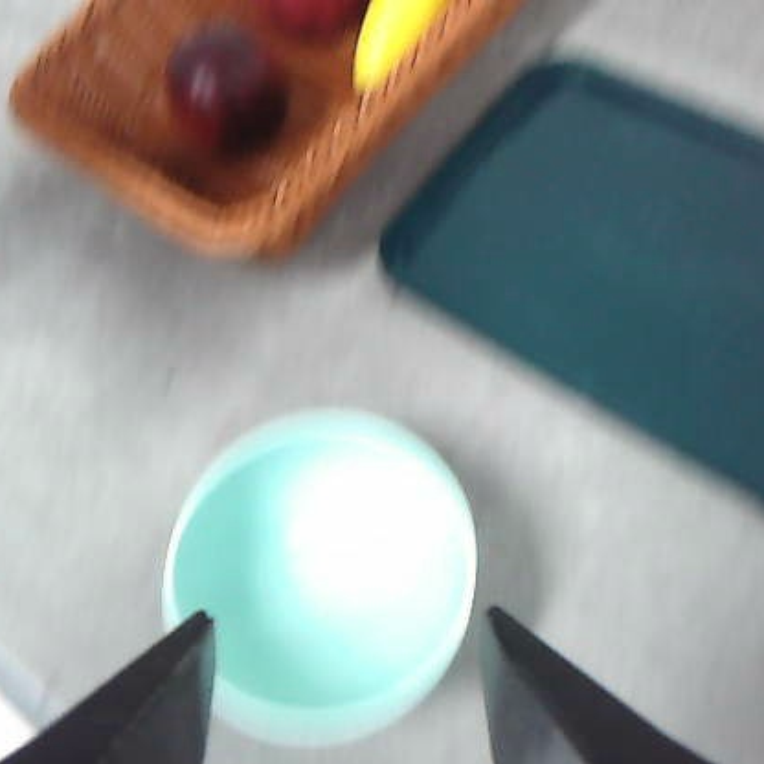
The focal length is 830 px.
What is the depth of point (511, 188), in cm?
41.4
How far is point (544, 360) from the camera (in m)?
0.374
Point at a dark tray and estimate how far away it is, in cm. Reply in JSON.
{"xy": [715, 283], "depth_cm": 37.0}
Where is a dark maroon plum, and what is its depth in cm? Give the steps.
Position in the image: (228, 92)
Opposite edges: (180, 120), (270, 60)
Span in pixels = √((270 - 180)² + (120 - 60)²) = 108 px
Actual span ≈ 5.5 cm
Depth = focal length · actual span / span in pixels = 830 · 5.5 / 108 = 42.3 cm
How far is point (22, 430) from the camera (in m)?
0.428
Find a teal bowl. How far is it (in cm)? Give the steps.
Position in the image: (322, 542)
Opposite edges: (166, 578), (474, 578)
Span in pixels = 474 - 166 = 308 px
Actual span ≈ 12.5 cm
Depth = focal length · actual span / span in pixels = 830 · 12.5 / 308 = 33.7 cm
